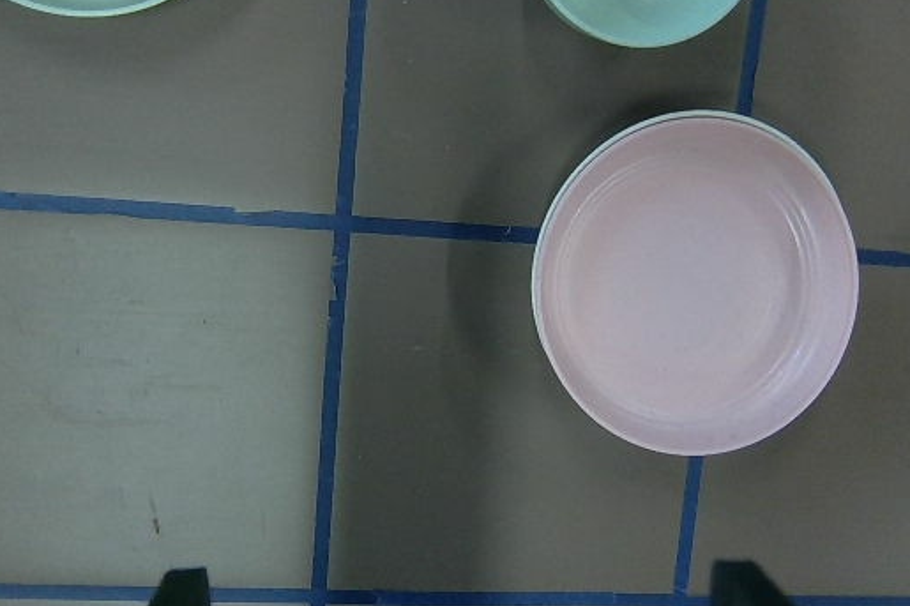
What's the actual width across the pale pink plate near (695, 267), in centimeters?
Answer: About 20.1 cm.
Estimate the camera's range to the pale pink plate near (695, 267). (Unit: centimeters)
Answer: About 51.4 cm.
